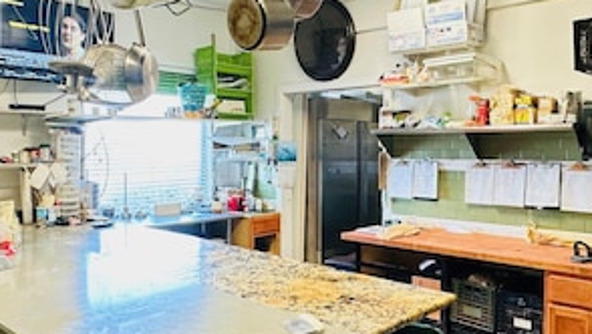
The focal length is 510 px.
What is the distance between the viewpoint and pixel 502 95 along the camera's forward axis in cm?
316

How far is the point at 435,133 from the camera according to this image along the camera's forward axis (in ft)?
12.0

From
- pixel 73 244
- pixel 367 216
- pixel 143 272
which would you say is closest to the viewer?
pixel 143 272

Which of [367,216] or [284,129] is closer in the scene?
[284,129]

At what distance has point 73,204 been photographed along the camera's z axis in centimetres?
390

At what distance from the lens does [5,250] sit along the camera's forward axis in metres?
2.56

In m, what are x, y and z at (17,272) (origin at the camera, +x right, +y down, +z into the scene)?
(-1.16, 0.45, 2.29)

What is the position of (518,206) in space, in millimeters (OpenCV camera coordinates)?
(1525, 266, 3320)

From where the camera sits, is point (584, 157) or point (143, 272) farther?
point (584, 157)

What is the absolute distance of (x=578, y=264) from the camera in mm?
2511

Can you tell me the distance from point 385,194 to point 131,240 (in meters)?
2.01

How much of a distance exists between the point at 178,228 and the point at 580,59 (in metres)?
3.39

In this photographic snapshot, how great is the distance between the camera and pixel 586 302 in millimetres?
2437

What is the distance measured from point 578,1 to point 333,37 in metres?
1.94

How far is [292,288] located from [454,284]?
1.52 meters

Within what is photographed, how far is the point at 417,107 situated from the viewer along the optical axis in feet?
12.8

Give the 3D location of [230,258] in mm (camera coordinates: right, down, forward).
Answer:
(-299, 439, 2492)

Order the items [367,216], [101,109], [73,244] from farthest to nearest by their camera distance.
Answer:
[367,216] > [101,109] > [73,244]

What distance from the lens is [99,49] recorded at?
8.83 feet

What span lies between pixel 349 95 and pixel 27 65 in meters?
2.62

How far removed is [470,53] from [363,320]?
2379 mm

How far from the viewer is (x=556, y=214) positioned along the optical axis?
10.4ft

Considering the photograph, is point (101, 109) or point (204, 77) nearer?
point (101, 109)
